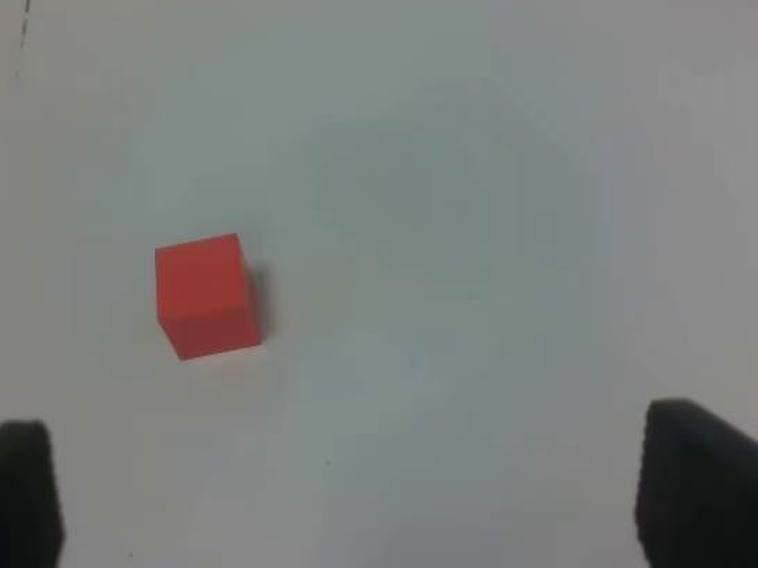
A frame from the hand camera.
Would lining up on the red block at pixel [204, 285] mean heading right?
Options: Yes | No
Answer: No
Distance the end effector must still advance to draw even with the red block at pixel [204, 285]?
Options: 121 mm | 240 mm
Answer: 240 mm
